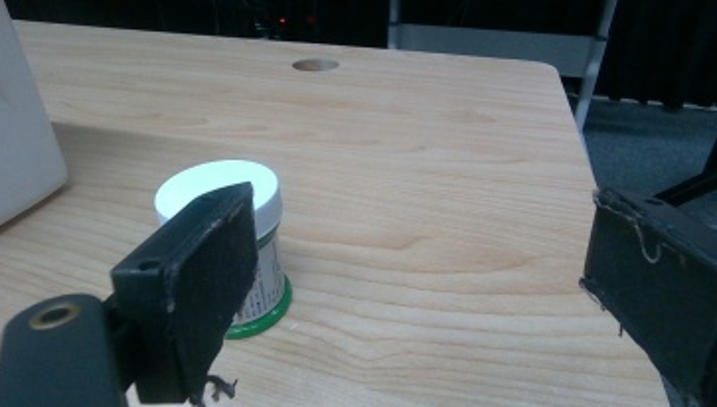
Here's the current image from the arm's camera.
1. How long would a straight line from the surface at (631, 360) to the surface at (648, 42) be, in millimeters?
2160 mm.
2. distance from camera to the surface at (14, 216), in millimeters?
228 mm.
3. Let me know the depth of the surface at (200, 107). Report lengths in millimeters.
349 mm.
